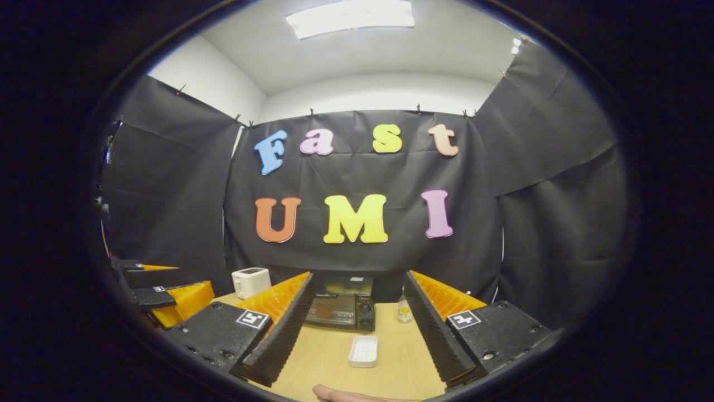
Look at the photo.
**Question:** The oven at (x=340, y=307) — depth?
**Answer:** 52.6 cm

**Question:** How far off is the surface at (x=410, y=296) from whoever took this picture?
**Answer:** 12.7 cm

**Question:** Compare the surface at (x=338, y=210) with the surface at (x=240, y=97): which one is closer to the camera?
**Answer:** The surface at (x=338, y=210)

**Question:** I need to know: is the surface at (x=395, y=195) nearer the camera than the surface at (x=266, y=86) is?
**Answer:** Yes

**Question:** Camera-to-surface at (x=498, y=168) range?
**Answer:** 86.9 cm

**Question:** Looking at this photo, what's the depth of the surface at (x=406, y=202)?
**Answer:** 99.7 cm

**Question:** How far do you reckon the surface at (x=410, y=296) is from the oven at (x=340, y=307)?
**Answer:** 52.1 cm

